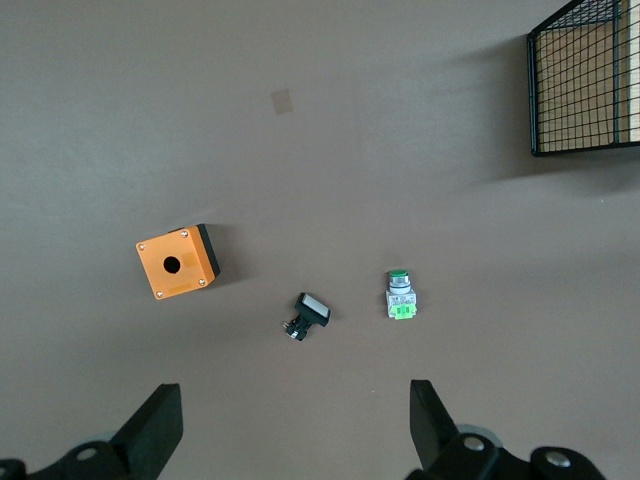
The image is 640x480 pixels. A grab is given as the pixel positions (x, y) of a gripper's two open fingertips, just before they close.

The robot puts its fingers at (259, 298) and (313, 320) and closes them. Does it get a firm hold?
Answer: No

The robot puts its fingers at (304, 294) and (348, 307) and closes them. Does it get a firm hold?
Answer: No

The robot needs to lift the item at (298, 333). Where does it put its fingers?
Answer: [[293, 295], [331, 321]]

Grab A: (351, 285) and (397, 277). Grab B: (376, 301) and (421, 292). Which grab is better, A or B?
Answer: B

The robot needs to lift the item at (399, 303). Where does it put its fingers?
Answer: [[378, 293], [419, 290]]

